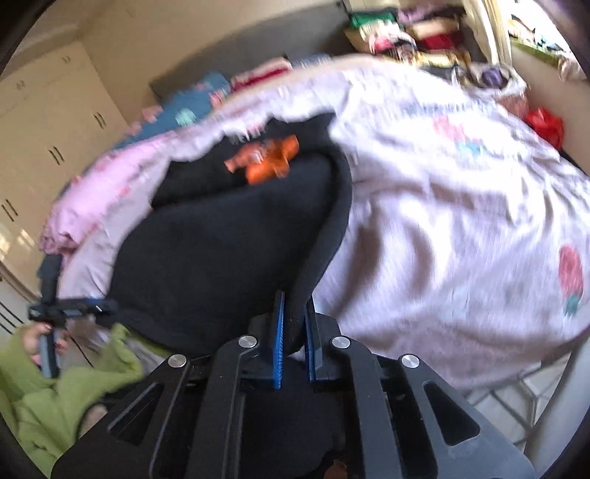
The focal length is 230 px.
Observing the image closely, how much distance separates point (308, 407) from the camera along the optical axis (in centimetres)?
14.0

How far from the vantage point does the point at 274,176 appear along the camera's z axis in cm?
28.7

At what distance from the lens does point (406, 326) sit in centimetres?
12.9

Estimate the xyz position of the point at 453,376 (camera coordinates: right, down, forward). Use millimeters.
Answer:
(97, 82, 93)

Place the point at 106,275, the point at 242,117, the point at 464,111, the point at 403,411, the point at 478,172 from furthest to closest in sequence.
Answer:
the point at 242,117, the point at 106,275, the point at 464,111, the point at 478,172, the point at 403,411

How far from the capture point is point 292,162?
0.295m

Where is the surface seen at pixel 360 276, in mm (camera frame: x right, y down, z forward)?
(53, 27, 170)

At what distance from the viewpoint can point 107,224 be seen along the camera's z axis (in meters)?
0.527

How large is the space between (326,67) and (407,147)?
48.95 inches

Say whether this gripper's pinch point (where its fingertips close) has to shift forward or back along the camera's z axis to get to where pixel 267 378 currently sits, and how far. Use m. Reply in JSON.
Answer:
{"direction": "back", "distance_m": 0.067}

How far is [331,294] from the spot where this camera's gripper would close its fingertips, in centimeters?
5.6

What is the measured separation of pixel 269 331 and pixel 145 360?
20.1 centimetres

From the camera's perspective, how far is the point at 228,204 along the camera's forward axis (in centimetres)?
27.6

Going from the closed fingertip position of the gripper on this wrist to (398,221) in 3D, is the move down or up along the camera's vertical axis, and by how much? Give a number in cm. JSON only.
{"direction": "up", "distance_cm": 5.3}

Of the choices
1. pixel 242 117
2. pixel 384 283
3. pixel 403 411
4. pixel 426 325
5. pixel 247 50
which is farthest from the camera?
pixel 247 50

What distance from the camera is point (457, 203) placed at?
16.8cm

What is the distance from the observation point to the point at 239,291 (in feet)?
0.675

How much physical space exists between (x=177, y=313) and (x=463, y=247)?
0.284m

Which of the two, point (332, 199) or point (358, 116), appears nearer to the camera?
point (332, 199)

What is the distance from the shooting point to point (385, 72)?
0.562 m

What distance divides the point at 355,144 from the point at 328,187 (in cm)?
9.7

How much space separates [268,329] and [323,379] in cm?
3.1

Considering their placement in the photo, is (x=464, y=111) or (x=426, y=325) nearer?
(x=426, y=325)

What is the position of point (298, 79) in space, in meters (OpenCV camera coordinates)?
(0.027, -0.862, 0.983)

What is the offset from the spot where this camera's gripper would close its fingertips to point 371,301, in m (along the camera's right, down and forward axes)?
(0.056, 0.008, 0.026)

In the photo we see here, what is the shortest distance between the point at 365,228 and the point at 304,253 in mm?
59

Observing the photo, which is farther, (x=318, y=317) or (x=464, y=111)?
(x=464, y=111)
